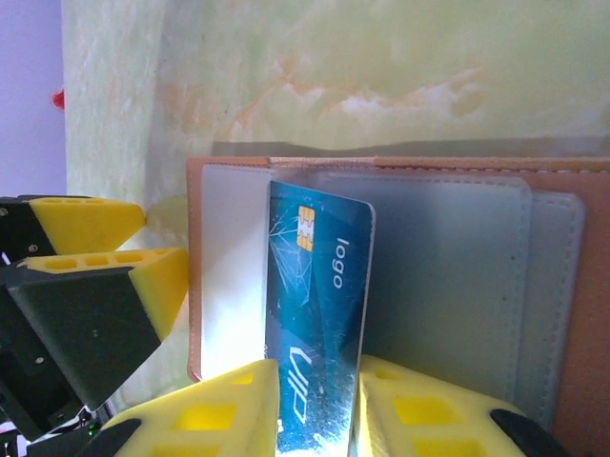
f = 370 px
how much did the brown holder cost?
Can't tell from the photo
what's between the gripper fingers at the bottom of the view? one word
Card
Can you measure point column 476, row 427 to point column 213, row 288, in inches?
4.7 inches
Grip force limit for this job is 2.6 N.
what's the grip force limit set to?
2.6 N
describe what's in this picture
Yellow gripper fingers have a blue bank-style card between them, over an open brown holder with clear sleeves on a marbled greenish surface, with another black and yellow gripper at the left.
